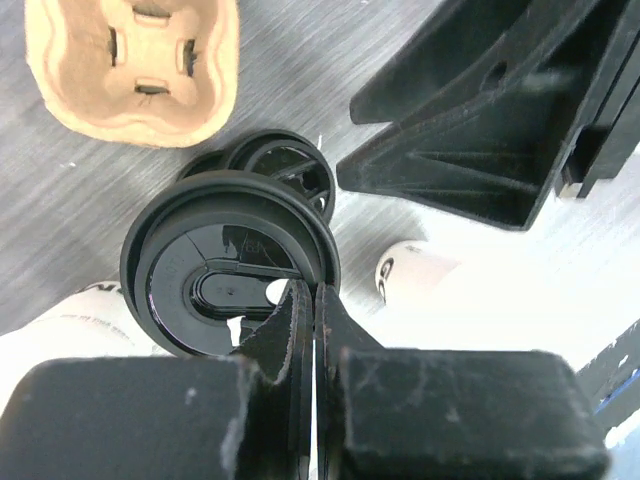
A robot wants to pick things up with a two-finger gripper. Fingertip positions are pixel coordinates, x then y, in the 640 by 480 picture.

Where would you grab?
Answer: [[403, 342], [469, 227]]

